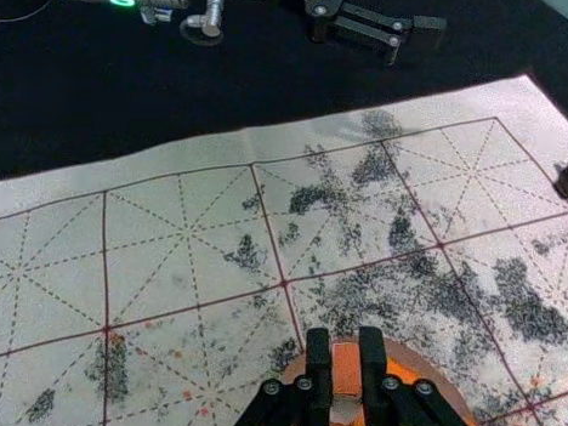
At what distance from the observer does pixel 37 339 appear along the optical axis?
10.51 inches

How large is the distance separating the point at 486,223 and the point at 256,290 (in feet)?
0.49

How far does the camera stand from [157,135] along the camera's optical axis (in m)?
0.36

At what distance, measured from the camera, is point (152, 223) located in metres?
0.31

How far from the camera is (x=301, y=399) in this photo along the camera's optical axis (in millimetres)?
133

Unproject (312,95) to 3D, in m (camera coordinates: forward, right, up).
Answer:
(0.387, 0.024, 0.097)

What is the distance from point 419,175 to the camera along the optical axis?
0.33 m

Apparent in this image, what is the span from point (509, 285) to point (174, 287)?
192mm

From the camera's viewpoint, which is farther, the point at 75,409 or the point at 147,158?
the point at 147,158

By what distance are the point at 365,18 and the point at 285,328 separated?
17.0 cm

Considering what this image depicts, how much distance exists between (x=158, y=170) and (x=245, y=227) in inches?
3.24

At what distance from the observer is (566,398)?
22.5 centimetres

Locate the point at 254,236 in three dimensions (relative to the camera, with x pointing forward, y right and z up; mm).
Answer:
(300, -18, -14)

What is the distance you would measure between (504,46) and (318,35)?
0.25m

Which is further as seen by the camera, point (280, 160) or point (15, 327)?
point (280, 160)

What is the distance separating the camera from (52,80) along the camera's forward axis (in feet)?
1.35

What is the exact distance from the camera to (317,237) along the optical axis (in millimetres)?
298

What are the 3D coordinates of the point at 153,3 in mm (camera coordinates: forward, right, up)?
(274, -75, 121)

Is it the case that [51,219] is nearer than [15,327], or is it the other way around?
[15,327]

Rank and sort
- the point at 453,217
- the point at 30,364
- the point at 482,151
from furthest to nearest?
the point at 482,151 → the point at 453,217 → the point at 30,364

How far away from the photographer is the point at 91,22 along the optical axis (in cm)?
46.9

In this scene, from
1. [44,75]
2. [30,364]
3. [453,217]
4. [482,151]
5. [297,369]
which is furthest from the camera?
[44,75]

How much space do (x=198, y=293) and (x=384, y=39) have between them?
17.3 centimetres
